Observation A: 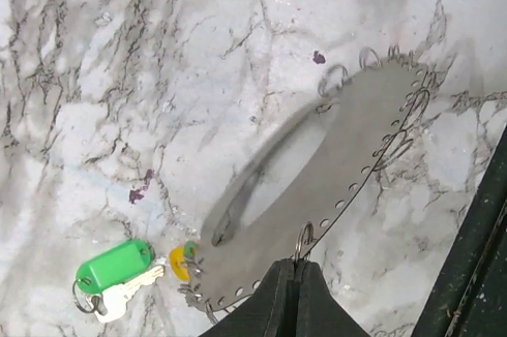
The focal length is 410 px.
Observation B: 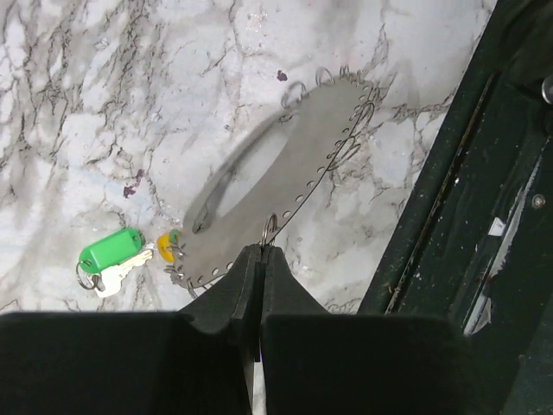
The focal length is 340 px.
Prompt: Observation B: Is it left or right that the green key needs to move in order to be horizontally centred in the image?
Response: right

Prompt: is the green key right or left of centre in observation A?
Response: left

